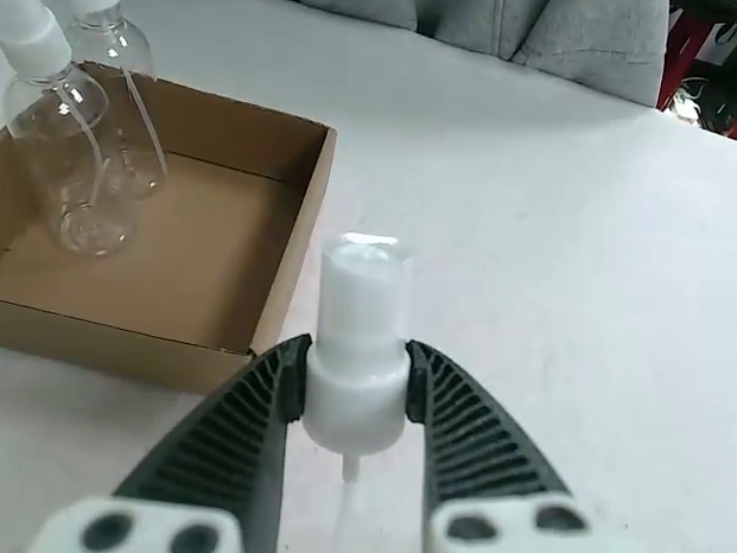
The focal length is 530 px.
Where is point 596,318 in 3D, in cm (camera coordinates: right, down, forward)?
(14.1, 2.6, 33.0)

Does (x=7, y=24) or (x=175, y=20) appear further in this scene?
(x=175, y=20)

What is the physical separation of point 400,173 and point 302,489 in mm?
217

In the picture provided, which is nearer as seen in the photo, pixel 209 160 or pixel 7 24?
pixel 7 24

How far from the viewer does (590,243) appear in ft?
1.21

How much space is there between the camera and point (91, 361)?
25.7cm

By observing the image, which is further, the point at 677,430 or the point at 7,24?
the point at 677,430

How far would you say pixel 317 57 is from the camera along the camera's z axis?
44.0cm

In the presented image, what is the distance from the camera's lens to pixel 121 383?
0.859 feet

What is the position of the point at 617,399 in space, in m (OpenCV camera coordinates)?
(0.140, 0.069, 0.298)

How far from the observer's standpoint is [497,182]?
389 mm

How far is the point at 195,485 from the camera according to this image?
0.09 m

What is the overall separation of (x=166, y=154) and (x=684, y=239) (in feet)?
1.20

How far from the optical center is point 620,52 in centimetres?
41.2

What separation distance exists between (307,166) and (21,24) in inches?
6.44

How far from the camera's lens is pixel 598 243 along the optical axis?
37.0 centimetres

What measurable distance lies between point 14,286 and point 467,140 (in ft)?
1.02

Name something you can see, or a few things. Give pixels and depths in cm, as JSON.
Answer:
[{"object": "grey upholstered seat", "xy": [545, 26], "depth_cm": 41.6}]
